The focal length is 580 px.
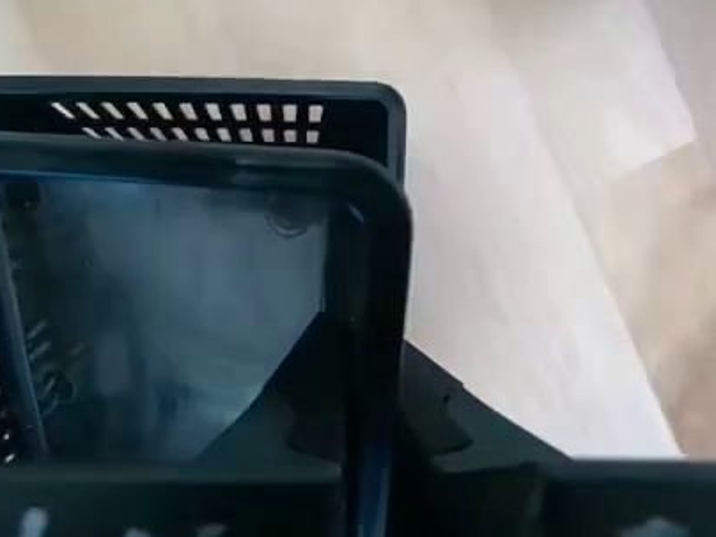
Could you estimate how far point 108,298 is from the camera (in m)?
0.145

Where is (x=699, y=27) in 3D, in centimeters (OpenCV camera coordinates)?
(11.0, -7.8, 19.4)

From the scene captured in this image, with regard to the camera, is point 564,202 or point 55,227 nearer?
point 55,227

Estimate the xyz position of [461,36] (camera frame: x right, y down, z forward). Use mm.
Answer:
(33, -76, 188)

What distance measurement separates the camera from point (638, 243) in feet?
0.649

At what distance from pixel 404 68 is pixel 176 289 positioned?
4.10 inches

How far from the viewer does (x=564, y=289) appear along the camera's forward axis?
0.651 feet

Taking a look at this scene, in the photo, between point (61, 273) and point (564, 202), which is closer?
point (61, 273)

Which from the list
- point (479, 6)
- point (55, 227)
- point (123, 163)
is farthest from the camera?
point (479, 6)

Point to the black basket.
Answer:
(186, 107)

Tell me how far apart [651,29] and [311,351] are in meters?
0.174

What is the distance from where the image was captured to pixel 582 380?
0.201m

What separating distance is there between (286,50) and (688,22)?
0.429 ft

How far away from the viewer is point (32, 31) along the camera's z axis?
0.174m

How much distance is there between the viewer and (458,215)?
194 mm

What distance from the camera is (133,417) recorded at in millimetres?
153

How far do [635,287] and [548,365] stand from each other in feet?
0.125

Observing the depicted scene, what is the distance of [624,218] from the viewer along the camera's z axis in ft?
0.647
